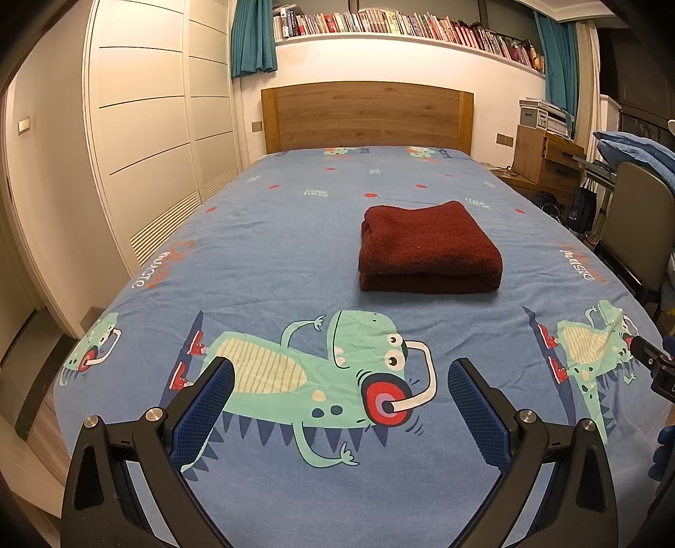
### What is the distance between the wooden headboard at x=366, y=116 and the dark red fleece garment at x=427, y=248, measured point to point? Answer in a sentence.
The vector from the wooden headboard at x=366, y=116 to the dark red fleece garment at x=427, y=248 has a length of 1.697 m.

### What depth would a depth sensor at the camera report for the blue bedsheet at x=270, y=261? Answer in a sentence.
The distance from the camera to the blue bedsheet at x=270, y=261 is 0.420 m.

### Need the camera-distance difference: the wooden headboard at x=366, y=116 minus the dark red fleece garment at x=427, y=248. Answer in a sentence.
The camera's distance to the wooden headboard at x=366, y=116 is greater than its distance to the dark red fleece garment at x=427, y=248 by 1.237 m.

